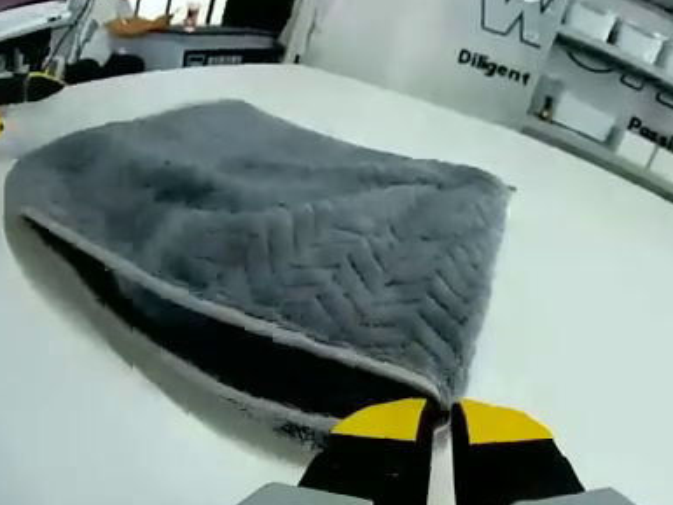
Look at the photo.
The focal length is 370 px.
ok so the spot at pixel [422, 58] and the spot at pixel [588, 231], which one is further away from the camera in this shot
the spot at pixel [422, 58]
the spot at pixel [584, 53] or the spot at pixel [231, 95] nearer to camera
the spot at pixel [231, 95]
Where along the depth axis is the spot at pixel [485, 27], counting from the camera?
2.06m
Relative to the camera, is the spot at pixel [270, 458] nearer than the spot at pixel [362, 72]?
yes
